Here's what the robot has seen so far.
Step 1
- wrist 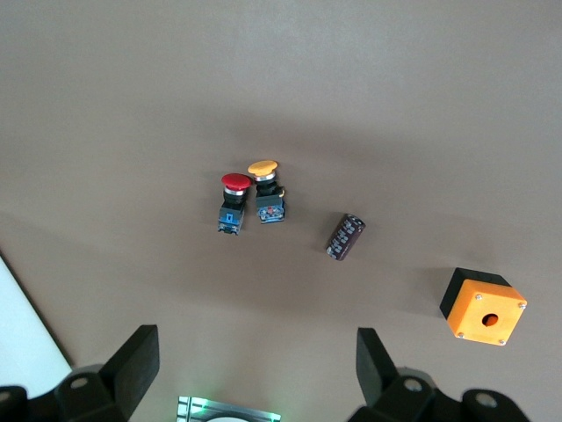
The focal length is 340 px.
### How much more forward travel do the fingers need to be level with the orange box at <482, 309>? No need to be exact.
274mm.

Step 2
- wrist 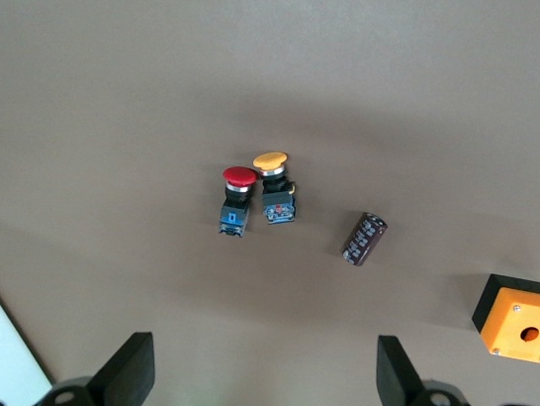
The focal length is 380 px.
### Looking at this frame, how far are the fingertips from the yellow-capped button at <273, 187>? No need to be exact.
289mm.

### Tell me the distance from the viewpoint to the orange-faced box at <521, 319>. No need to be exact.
443mm.

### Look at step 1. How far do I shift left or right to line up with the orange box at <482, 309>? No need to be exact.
281mm to the right.

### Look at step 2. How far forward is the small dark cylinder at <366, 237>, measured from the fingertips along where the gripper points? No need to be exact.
292mm.

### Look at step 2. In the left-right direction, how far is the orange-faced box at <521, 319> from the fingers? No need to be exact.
279mm to the right.

